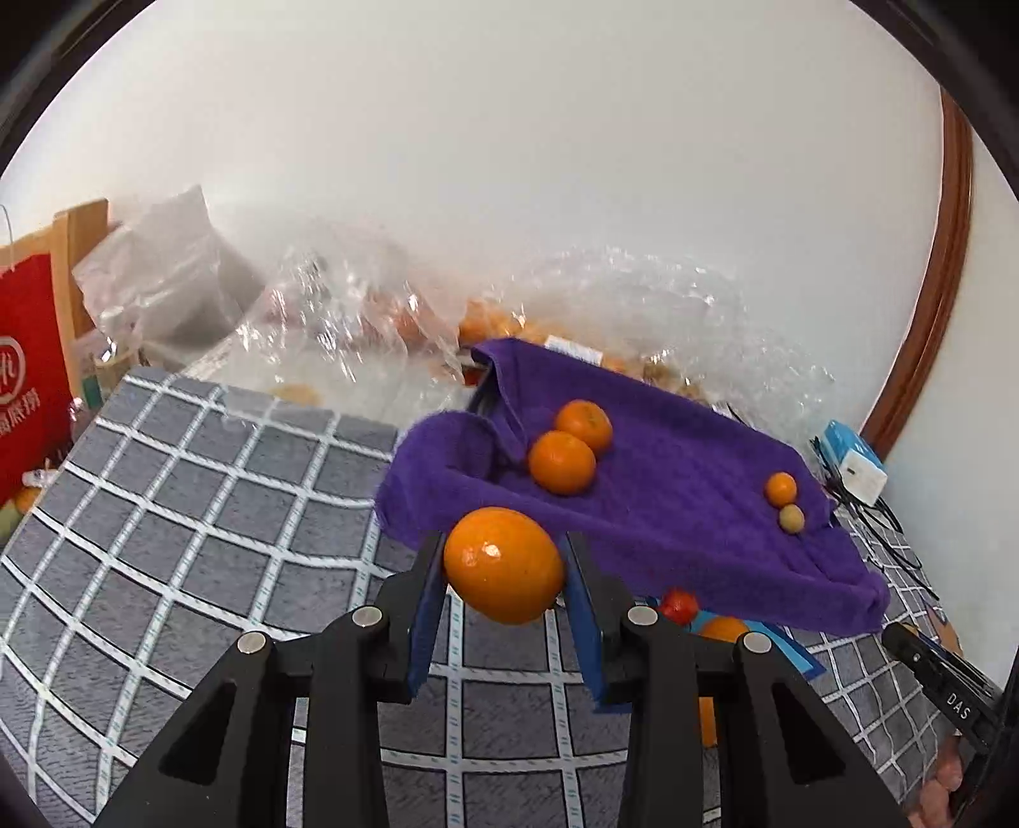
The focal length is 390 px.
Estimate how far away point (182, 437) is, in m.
0.17
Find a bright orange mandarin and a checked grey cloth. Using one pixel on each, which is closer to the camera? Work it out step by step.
Bright orange mandarin: at (505, 564), depth: about 9.8 cm
Checked grey cloth: at (211, 497), depth: about 15.4 cm
Comparison: 9.8 < 15.4
Closer: bright orange mandarin
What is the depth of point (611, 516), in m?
0.22
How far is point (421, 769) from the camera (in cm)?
9.5
